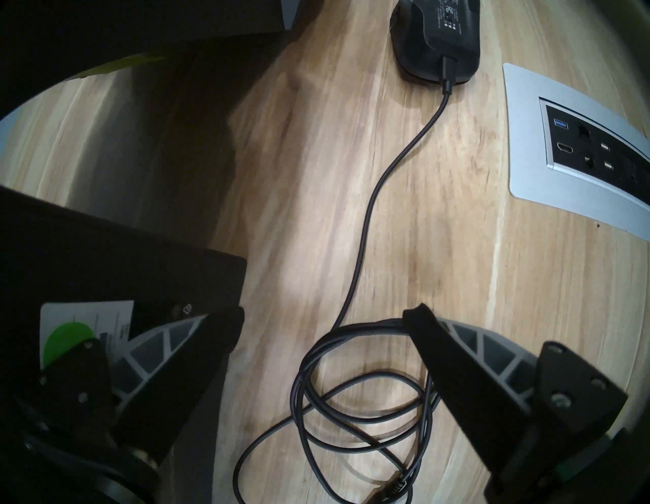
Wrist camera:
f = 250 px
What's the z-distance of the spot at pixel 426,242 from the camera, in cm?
15.2 centimetres

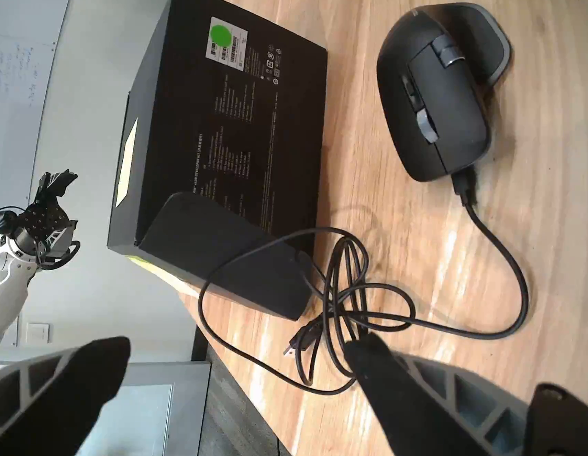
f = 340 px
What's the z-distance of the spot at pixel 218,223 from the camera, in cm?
22.7 centimetres

